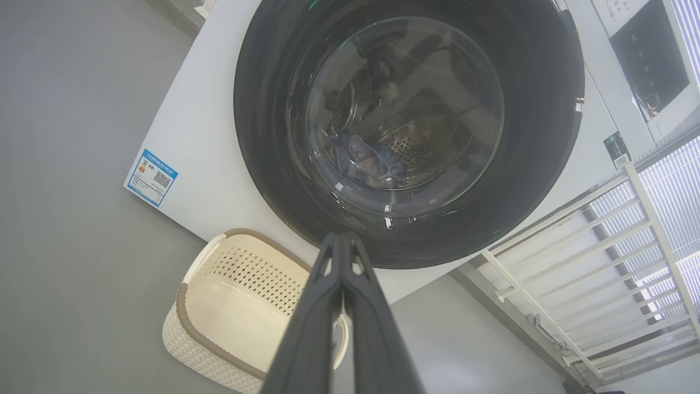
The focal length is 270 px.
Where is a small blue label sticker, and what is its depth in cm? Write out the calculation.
Location: (154, 175)
Opposite edges: (135, 168), (169, 188)
Size in pixels = sqrt((169 - 135)^2 + (188 - 168)^2) = 39 px
True size ≈ 7.0 cm
Distance from the camera = focal length * true size / size in pixels = 270 * 7.0 / 39 = 48.5 cm
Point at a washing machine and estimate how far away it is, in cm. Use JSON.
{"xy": [402, 122], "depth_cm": 43.8}
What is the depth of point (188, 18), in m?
0.947
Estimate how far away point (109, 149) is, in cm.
54.1
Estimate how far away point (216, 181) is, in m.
0.479
